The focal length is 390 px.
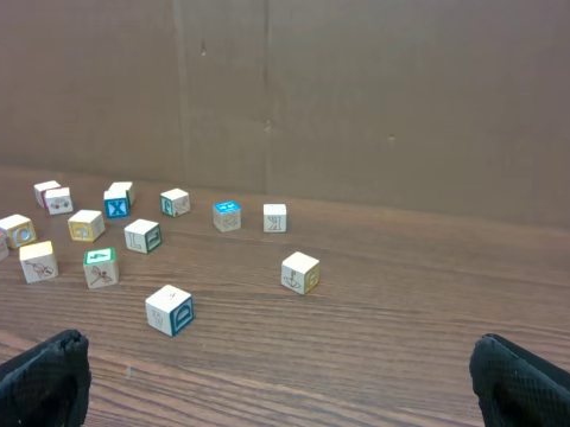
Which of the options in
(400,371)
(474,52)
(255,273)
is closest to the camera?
(400,371)

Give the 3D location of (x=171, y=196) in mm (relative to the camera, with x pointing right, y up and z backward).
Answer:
(-164, 25, -560)

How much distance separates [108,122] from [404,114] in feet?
1.633

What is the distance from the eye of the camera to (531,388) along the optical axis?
0.073 meters

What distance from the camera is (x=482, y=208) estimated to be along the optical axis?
0.591m

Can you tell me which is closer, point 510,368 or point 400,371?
point 510,368

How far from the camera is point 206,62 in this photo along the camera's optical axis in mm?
590

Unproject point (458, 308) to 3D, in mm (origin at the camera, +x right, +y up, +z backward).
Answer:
(179, -98, -394)

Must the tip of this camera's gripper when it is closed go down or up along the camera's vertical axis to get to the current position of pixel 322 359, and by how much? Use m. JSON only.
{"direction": "down", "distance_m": 0.091}

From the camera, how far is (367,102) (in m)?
0.562

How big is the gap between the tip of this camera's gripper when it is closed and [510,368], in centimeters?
4.9

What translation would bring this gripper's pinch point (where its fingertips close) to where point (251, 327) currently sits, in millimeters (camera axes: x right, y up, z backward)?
(-32, -73, -268)

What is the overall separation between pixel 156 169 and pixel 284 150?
24.0 centimetres

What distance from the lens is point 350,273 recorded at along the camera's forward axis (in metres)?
0.448

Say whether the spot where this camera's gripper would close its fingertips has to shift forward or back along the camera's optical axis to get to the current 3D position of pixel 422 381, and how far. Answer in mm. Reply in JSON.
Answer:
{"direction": "forward", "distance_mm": 216}

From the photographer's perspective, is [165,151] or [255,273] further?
[165,151]

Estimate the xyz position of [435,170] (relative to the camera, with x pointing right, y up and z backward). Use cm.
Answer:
(22.8, 6.6, -58.2)

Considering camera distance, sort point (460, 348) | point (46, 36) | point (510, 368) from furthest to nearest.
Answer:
point (46, 36) → point (460, 348) → point (510, 368)

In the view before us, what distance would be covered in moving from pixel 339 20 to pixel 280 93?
0.423ft

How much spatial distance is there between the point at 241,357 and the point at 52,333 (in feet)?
0.577

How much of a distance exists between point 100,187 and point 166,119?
6.56 inches

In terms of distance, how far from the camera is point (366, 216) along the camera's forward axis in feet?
1.919

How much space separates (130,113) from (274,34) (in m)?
0.284

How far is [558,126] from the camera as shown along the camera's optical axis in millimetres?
522

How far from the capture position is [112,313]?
0.376m

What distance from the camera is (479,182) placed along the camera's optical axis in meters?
0.576

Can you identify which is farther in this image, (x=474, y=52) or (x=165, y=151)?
(x=165, y=151)
